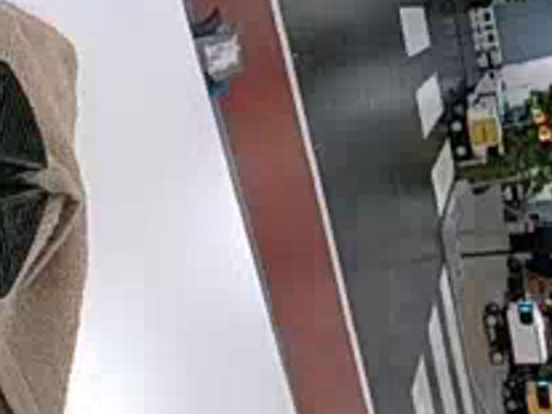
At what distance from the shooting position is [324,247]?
10.590 feet

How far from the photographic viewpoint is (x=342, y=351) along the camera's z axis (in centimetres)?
328.3

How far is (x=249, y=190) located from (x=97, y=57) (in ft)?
6.61

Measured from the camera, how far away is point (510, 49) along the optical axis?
1308.8 centimetres

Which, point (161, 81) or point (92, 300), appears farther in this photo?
point (161, 81)

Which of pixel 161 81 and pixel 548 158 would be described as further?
pixel 548 158

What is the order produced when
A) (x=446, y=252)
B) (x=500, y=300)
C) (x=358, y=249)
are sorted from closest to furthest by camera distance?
(x=358, y=249), (x=446, y=252), (x=500, y=300)

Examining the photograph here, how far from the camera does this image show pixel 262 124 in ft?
8.73

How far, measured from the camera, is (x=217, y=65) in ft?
6.91

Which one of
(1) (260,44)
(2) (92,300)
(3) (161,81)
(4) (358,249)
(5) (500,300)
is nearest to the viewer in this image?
(2) (92,300)

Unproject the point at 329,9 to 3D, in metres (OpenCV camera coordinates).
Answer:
(0.359, -1.353, 3.919)

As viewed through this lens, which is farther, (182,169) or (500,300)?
(500,300)

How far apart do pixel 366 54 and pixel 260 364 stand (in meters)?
4.45

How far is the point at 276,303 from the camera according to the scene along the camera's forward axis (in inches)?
100.75

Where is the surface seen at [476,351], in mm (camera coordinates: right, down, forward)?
(2535, 1831, 7617)

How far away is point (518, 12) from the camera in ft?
42.12

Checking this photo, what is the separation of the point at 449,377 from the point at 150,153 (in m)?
6.06

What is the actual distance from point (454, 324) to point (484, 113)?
3513 mm

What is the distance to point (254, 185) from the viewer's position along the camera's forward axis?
2.52m

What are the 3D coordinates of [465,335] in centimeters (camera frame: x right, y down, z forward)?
(224.8, 152.4, 712.7)

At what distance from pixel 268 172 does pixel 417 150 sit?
3943 mm

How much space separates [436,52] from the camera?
339.87 inches

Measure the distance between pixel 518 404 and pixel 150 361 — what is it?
31.044ft
